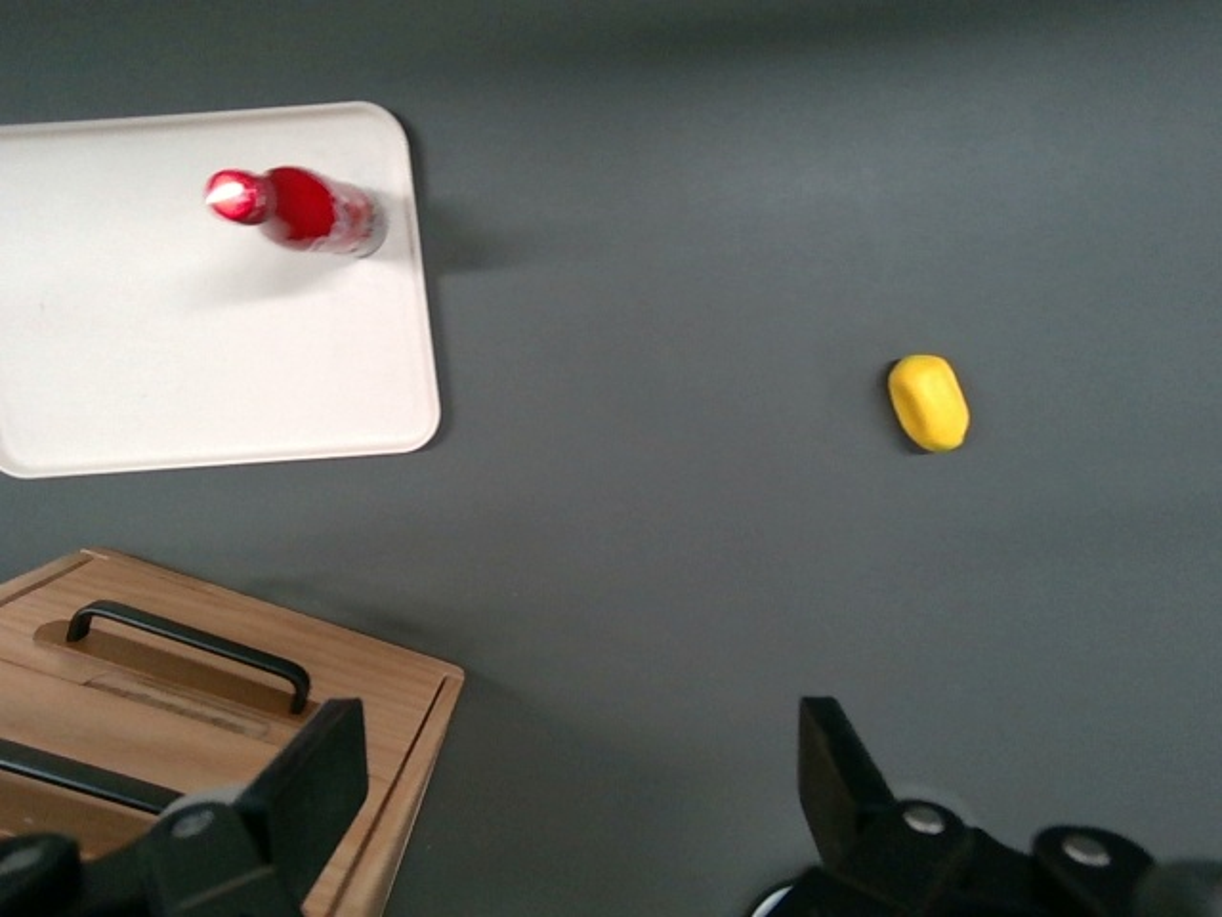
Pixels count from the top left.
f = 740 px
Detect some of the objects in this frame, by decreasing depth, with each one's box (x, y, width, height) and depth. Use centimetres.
1. white tray: [0, 103, 439, 375], 58.2 cm
2. yellow block: [888, 355, 82, 98], 55.8 cm
3. wooden drawer box: [0, 550, 462, 367], 46.8 cm
4. red bottle: [204, 166, 182, 90], 42.3 cm

